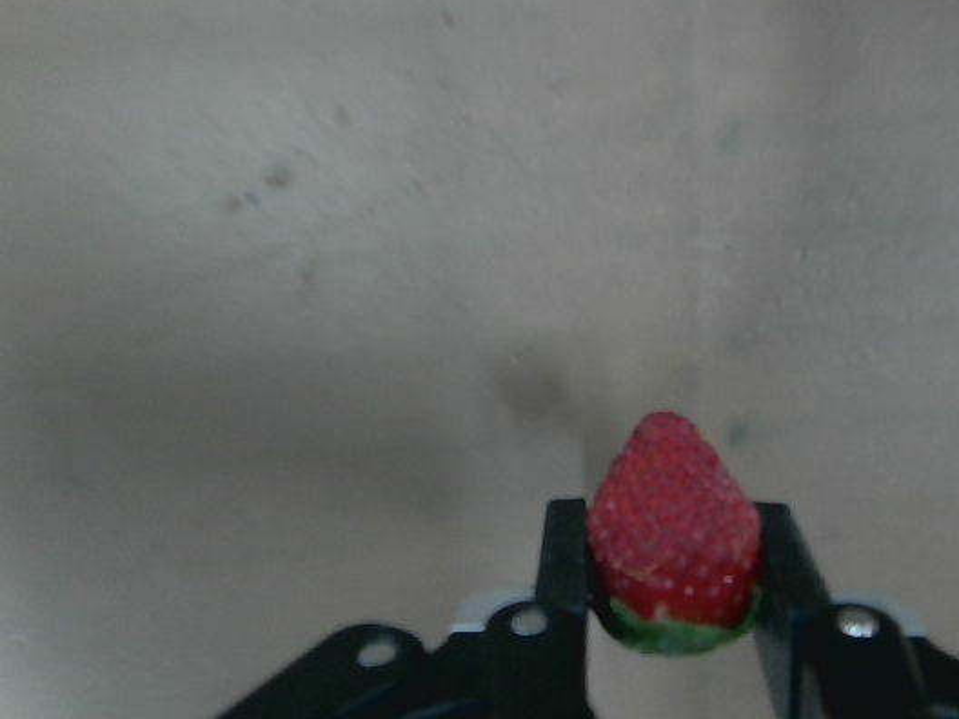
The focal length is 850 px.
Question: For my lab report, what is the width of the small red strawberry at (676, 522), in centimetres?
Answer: 2.8 cm

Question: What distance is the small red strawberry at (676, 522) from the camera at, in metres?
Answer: 0.135 m

